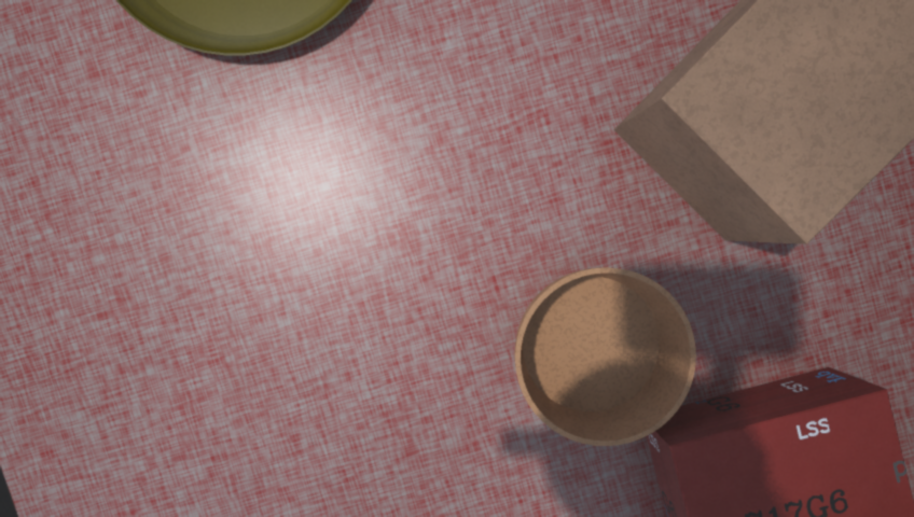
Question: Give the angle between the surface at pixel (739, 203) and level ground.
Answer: Approximately 90 degrees.

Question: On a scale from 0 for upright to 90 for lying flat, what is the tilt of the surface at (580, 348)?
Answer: Approximately 90 degrees.

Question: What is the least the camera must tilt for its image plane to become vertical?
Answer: Approximately 87 degrees.

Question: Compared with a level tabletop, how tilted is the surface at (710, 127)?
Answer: Approximately 0 degrees.

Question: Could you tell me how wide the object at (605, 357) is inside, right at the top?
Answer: Approximately 0.083 meters.

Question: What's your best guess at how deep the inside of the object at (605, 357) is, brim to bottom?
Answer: Approximately 0.032 meters.

